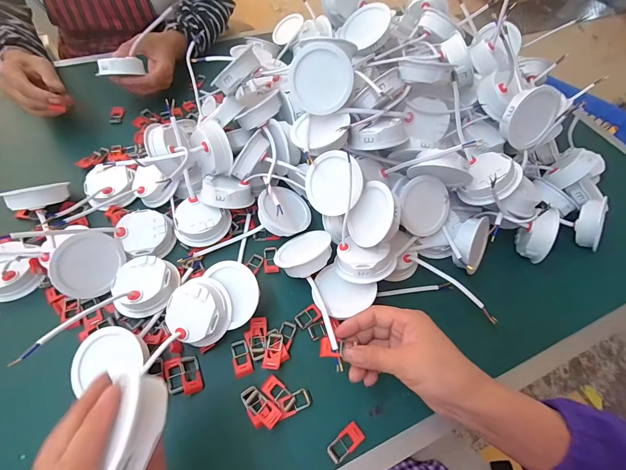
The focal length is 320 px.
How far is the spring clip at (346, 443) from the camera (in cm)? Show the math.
Endpoints: (330, 459), (360, 428)
Physical size: about 4.1 cm
Apparent size = sqrt((360 - 330)^2 + (459 - 428)^2) = 43 px
Depth = focal length * physical size / apparent size = 320 * 4.1 / 43 = 30.5 cm
